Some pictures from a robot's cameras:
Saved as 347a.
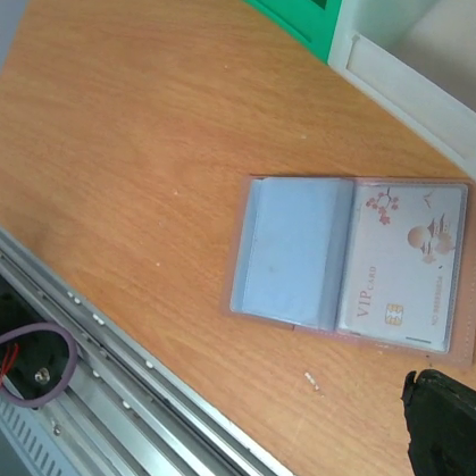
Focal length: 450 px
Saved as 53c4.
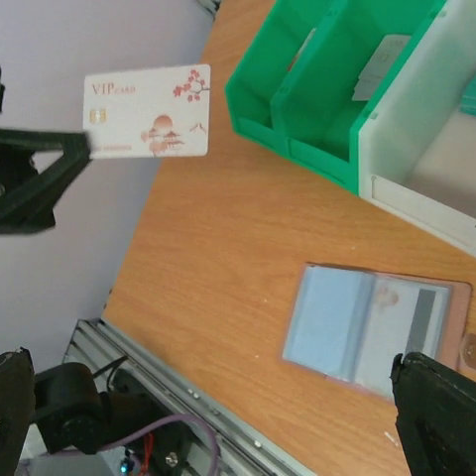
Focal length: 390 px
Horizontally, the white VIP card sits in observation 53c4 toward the left.
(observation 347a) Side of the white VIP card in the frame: right.
